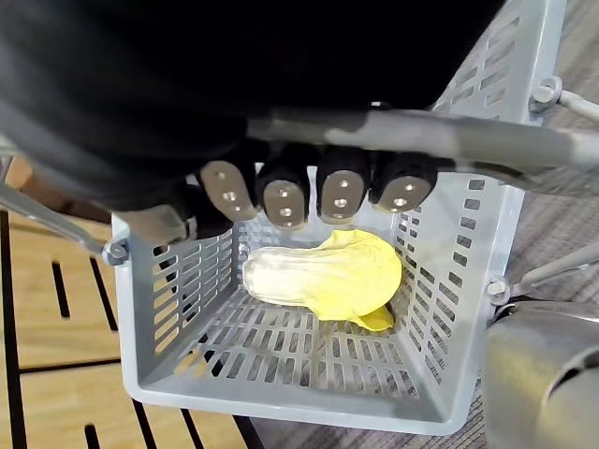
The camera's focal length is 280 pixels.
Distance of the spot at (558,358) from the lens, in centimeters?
Approximately 10.5 centimeters.
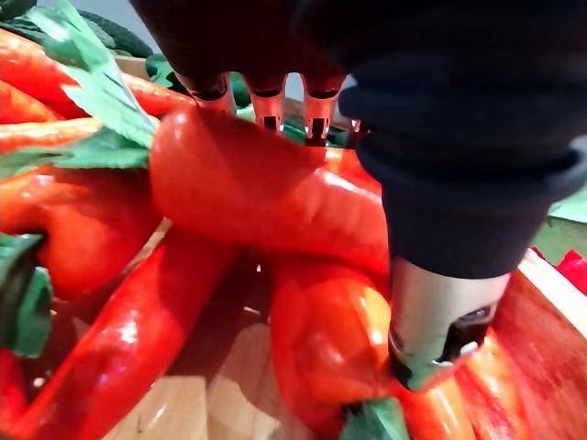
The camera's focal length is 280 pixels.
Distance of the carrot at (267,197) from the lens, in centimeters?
Approximately 8.2 centimeters.
